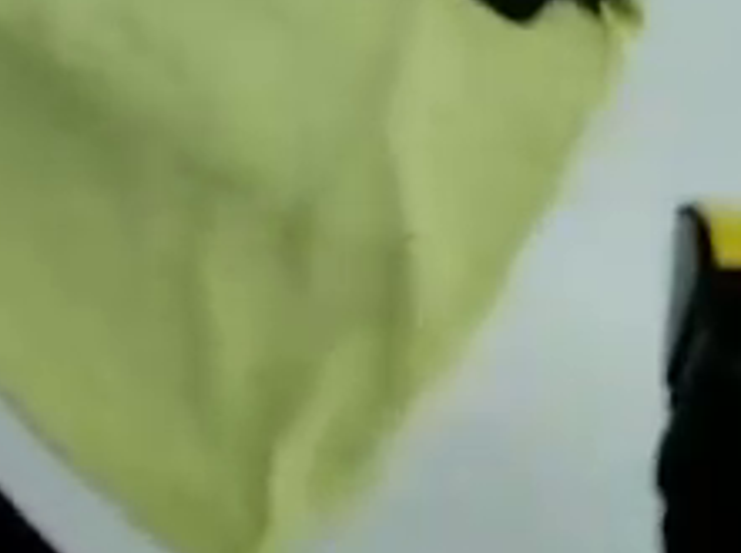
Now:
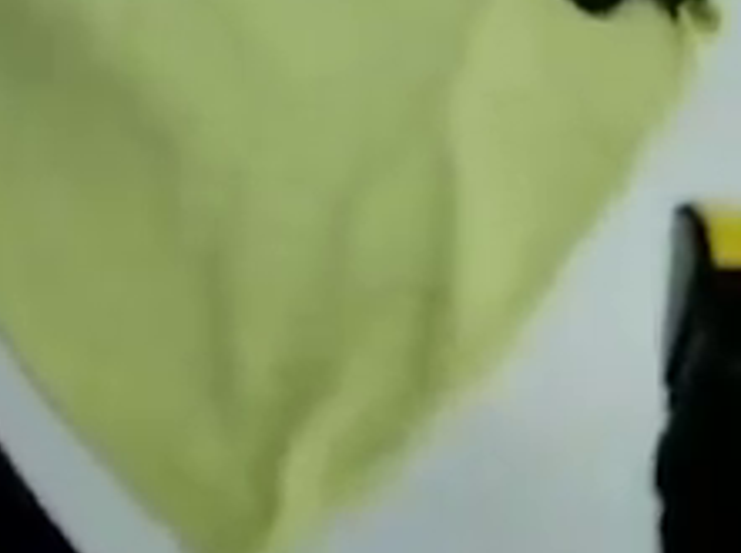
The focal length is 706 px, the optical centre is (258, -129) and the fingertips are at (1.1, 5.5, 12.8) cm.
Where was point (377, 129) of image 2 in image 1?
[321, 154]
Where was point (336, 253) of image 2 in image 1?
[297, 273]
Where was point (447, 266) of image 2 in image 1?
[401, 278]
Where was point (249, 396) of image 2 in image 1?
[228, 406]
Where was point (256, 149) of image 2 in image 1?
[214, 182]
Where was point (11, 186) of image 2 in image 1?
out of view
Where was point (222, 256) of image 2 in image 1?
[193, 281]
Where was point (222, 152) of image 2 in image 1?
[183, 187]
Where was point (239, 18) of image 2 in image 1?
[184, 61]
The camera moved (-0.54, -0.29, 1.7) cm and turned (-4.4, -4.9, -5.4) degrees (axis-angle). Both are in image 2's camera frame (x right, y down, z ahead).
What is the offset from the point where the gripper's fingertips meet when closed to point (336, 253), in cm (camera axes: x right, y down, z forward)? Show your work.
Same point in image 1: (297, 273)
Lens distortion: too large to triangulate
Depth ≈ 18.6 cm
Right of the camera ≈ 2.3 cm
Down from the camera ≈ 11.3 cm
From the fingertips = (right, down, depth) - fingertips = (2.3, 11.3, 18.6) - (1.1, 5.5, 12.8) = (1.2, 5.8, 5.8) cm
If I closed now, would that point be between the fingertips? no
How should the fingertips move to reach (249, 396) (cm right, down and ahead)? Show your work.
Same point in image 1: (228, 406)
Lens distortion: too large to triangulate
Depth ≈ 15.5 cm
Right of the camera ≈ -0.3 cm
Down from the camera ≈ 14.5 cm
From the fingertips = (right, down, depth) - fingertips = (-0.3, 14.5, 15.5) - (1.1, 5.5, 12.8) = (-1.4, 9.0, 2.7) cm
If I closed now, would that point be between the fingertips? no
